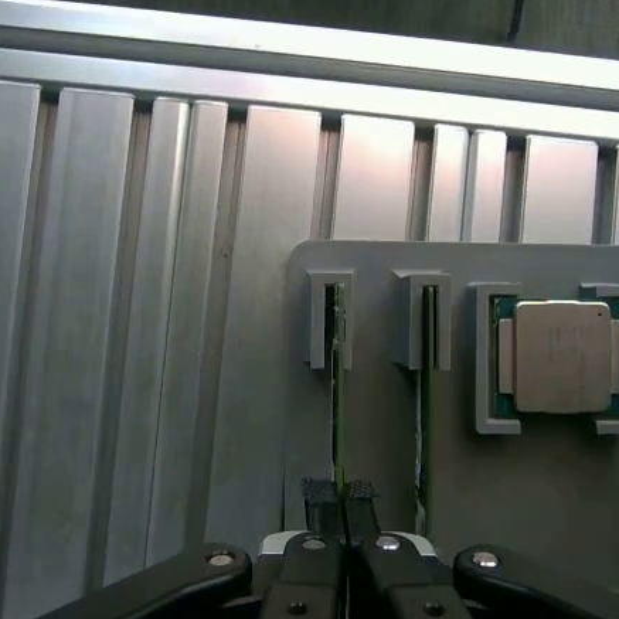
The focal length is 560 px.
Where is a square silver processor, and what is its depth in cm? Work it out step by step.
Pixel: (563, 337)
Edge pixels: (563, 301), (563, 412)
Size in the image = 412 − 301 = 111 px
Actual size ≈ 4.3 cm
Distance from the camera = focal length × actual size / size in the image = 560 × 4.3 / 111 = 21.7 cm
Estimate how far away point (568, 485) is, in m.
0.224
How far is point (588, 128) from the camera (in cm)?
23.9
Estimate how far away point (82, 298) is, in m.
0.230
